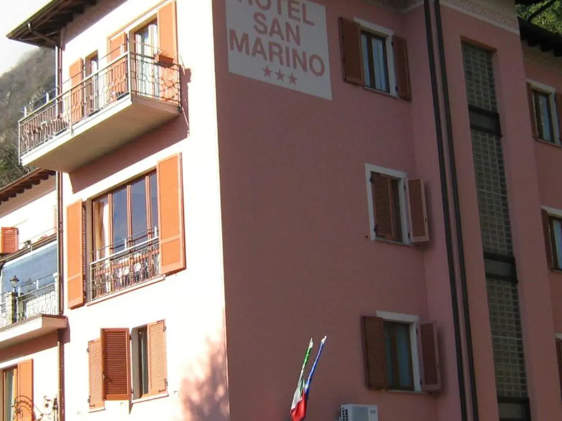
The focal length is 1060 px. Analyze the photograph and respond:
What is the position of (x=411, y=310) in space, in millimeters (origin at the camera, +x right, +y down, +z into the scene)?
(2516, 1931, 20563)

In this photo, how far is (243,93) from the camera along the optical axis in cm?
1897

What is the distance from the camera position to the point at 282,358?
1820 cm

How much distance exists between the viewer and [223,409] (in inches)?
680

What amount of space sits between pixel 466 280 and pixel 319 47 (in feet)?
17.4

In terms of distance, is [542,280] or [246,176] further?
[542,280]

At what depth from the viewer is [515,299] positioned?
856 inches

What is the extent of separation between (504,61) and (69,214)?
32.2ft

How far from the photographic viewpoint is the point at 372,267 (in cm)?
2010

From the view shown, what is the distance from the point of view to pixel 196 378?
1795cm

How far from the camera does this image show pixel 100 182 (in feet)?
69.1

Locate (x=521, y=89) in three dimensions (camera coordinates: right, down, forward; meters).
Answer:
(5.20, -2.61, 23.40)

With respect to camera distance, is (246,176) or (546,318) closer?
(246,176)

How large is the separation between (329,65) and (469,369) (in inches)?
252

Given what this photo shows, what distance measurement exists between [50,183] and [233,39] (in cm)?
1090

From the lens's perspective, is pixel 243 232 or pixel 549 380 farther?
pixel 549 380

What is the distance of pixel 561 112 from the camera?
83.5ft

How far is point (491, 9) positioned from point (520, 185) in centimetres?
390

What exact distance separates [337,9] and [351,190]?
3.69 meters

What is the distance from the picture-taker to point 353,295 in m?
19.6

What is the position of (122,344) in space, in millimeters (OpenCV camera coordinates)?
(-2923, 2467, 19436)
